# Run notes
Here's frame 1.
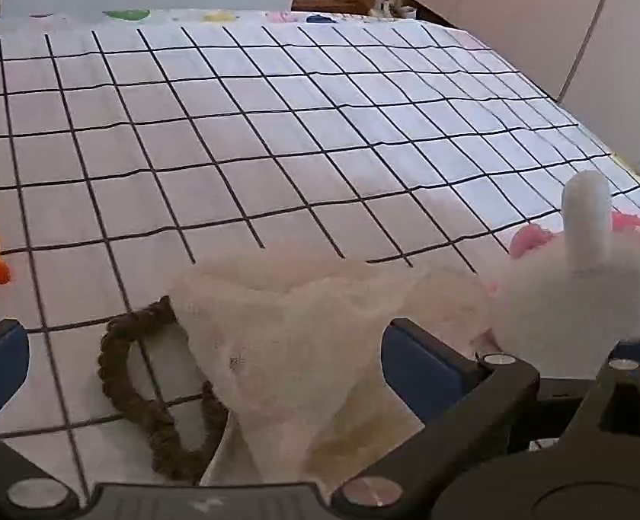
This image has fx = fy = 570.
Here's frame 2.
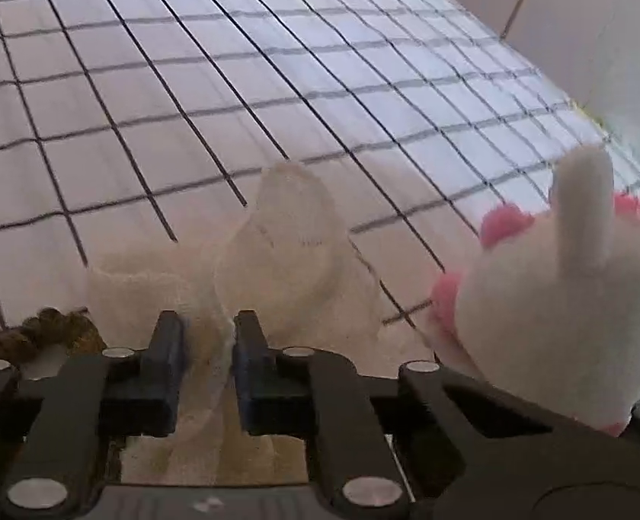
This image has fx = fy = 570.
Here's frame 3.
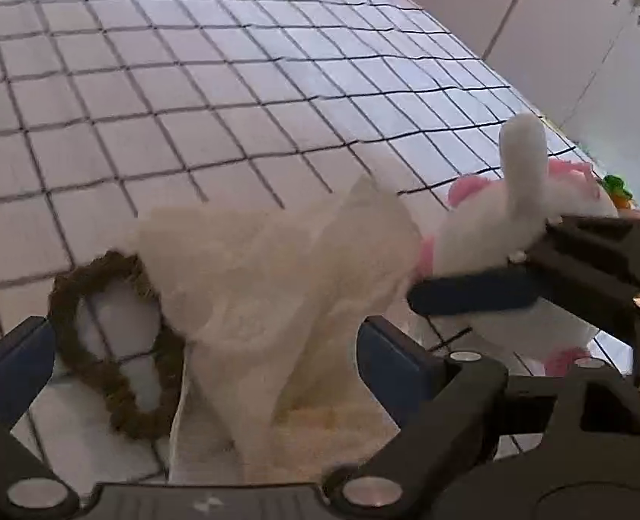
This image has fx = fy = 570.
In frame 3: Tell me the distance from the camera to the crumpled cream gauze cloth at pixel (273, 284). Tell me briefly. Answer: Close to 205 millimeters.
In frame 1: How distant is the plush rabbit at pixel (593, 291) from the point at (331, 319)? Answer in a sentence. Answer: It comes to 117 millimeters.
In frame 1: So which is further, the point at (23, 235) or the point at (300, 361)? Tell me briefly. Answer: Probably the point at (23, 235).
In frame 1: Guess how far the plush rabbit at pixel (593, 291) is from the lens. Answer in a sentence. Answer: I'd say 229 millimeters.
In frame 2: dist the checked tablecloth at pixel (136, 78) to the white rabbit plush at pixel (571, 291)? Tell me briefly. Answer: Around 241 millimeters.
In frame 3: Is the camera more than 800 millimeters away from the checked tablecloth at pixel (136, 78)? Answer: no
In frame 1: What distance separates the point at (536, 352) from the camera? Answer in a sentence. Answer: The point at (536, 352) sits about 251 millimeters away.
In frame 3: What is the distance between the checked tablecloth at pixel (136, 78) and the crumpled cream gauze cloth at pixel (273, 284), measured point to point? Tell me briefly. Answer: Roughly 198 millimeters.
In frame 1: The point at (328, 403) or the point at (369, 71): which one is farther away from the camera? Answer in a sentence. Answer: The point at (369, 71) sits farther back.
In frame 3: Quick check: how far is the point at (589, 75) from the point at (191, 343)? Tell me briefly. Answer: Roughly 2046 millimeters in a straight line.
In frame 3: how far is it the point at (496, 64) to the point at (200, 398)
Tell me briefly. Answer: ~2183 millimeters
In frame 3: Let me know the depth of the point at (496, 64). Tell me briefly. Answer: Depth: 2090 millimeters.
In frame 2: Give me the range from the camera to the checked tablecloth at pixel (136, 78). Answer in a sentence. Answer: It's roughly 289 millimeters from the lens.
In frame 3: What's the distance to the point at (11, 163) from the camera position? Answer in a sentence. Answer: The camera is 249 millimeters from the point at (11, 163).
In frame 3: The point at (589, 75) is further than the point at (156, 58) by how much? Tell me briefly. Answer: By about 1481 millimeters.
